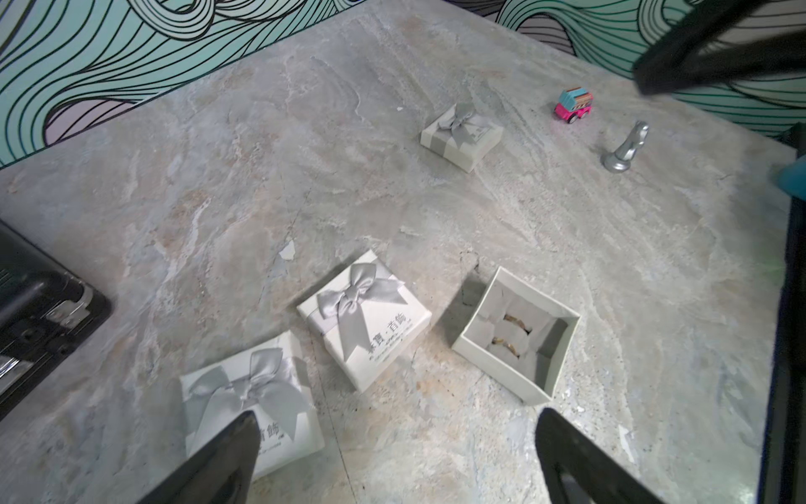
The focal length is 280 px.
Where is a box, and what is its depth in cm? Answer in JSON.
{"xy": [516, 337], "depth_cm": 23.3}
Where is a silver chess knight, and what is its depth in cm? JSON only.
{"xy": [617, 160], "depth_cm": 34.5}
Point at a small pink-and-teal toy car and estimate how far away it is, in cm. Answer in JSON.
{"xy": [572, 109], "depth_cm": 37.9}
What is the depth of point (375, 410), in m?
0.216
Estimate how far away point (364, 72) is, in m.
0.441
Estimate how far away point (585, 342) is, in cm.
25.0
